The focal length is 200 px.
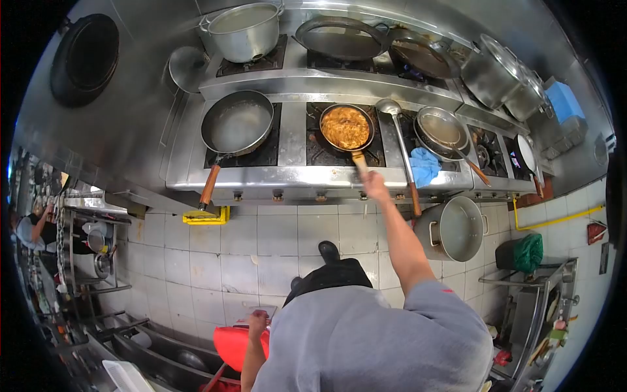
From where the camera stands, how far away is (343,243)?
1.413 m

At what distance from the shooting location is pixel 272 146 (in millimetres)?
719

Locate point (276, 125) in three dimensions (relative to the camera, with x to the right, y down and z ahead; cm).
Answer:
(-15.2, -27.9, 74.0)

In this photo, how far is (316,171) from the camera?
5.106 ft

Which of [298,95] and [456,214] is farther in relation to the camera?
[456,214]

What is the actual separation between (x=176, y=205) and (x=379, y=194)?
1345 millimetres

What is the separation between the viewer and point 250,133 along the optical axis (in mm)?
681

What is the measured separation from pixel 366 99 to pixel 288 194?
546 millimetres

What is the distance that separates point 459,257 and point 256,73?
1.260m

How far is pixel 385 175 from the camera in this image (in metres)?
0.710

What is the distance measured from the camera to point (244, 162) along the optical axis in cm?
70.2

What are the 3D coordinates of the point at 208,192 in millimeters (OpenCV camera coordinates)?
(-302, -14, 505)

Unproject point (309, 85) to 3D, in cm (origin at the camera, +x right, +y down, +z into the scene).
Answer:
(-3.0, -49.0, 78.2)

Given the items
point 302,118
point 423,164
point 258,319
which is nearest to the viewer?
point 258,319

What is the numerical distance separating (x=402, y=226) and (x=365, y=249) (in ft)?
3.199

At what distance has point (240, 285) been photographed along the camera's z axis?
1.260m

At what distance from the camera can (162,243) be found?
1.257 metres

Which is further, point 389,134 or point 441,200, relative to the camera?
point 441,200

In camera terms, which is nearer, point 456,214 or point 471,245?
point 471,245

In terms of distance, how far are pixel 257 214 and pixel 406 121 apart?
3.726 feet

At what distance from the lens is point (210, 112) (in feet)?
2.077

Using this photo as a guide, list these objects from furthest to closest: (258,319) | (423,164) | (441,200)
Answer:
(441,200), (423,164), (258,319)

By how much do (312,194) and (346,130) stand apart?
0.290 metres
